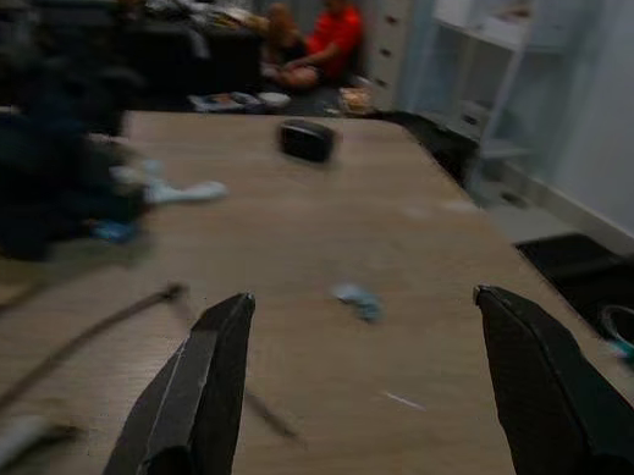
[request] Do you think the pale scrap at column 359, row 302 or the surface at column 172, row 386 is closer to the camera? Answer in JSON.
[reply] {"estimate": "surface at column 172, row 386"}
[request] Straight-line distance, the surface at column 53, row 353 to the pale scrap at column 359, row 302 (cm)? Answer in JSON.
[reply] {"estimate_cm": 16.7}
[request] From the camera, how far is the surface at column 53, row 353 (cm)? Answer in JSON.
[reply] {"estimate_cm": 24.5}
